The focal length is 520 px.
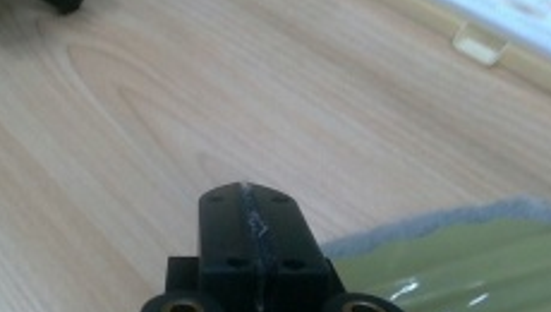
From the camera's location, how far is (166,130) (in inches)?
7.81

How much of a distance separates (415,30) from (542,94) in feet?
0.18

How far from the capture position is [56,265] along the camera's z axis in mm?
159

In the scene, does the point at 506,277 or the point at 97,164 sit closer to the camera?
the point at 506,277

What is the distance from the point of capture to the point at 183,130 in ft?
0.65

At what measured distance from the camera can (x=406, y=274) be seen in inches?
5.90

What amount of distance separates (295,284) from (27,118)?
0.16 metres

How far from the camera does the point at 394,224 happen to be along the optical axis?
178 millimetres

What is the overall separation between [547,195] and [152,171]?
5.33 inches

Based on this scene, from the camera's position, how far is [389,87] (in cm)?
21.9

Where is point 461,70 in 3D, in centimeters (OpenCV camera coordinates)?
(7.3, -3.3, 22.8)

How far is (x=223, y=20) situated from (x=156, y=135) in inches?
2.87

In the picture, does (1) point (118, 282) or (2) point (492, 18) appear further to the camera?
(2) point (492, 18)

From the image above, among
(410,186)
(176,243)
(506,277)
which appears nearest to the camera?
(506,277)

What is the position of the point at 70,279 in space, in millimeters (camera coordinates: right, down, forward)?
(-66, 39, 157)

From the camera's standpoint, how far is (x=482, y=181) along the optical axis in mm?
193

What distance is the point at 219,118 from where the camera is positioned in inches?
8.03
